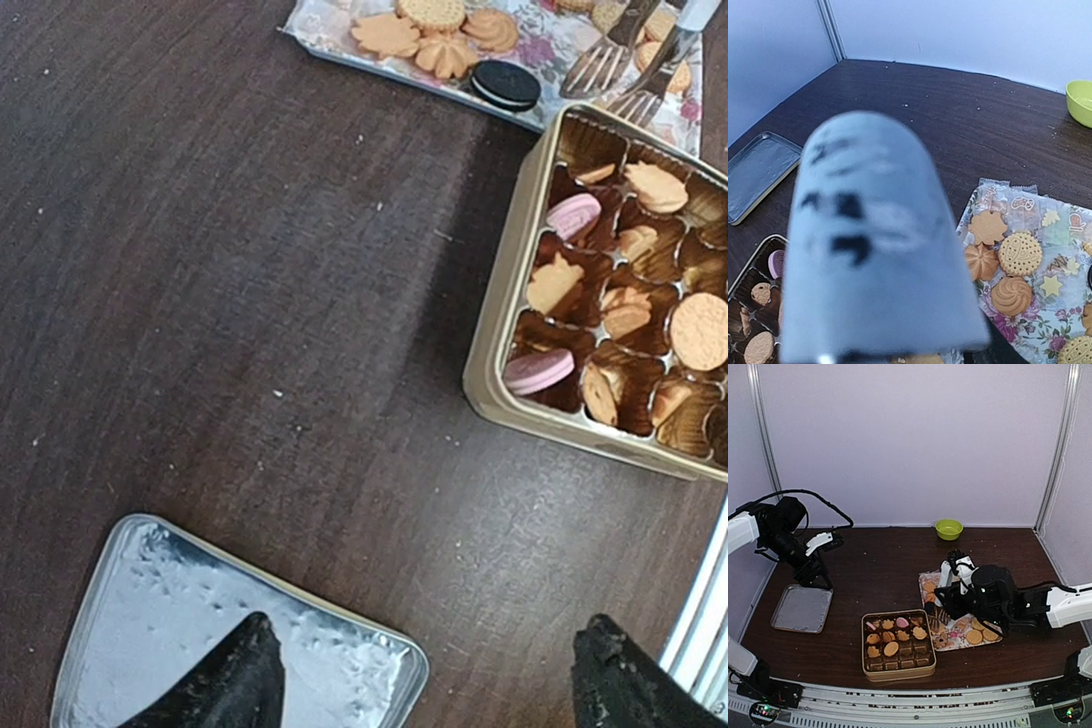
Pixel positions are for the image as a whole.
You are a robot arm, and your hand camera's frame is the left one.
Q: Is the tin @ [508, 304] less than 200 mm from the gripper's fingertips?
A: yes
